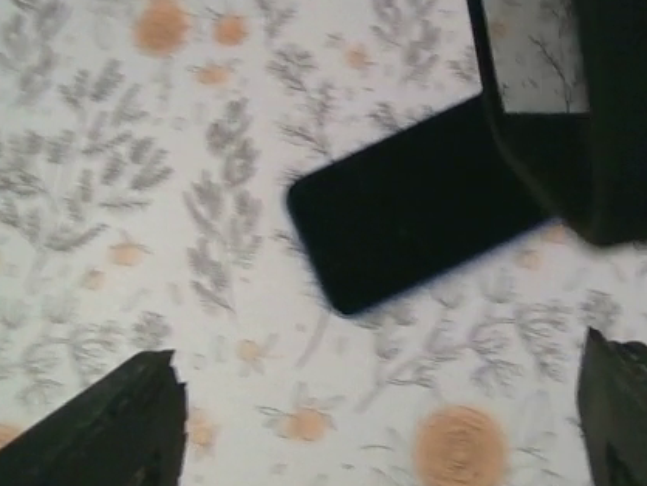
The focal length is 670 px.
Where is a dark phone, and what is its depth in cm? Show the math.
Position in the image: (421, 198)
Endpoints: (382, 140), (444, 271)
Apparent size = √((444 − 382)² + (271 − 140)²) = 145 px
True size ≈ 6.8 cm
Distance = focal length × true size / apparent size = 670 × 6.8 / 145 = 31.4 cm
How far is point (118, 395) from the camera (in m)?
0.08
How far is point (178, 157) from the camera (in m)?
0.33
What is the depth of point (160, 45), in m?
0.35
